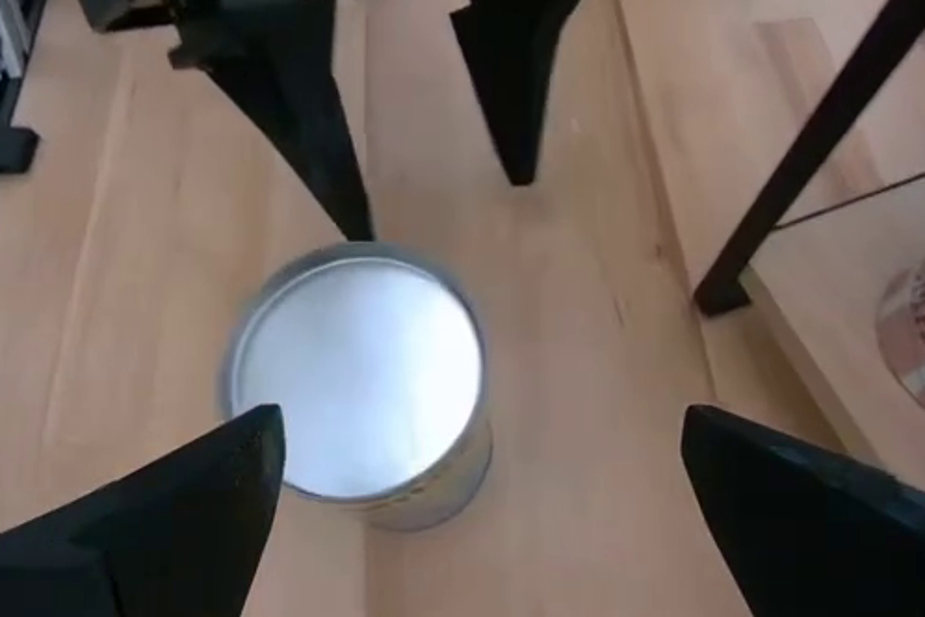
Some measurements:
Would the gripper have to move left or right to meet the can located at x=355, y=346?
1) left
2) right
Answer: 1
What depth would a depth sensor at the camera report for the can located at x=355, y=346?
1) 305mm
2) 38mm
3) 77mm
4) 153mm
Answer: 4
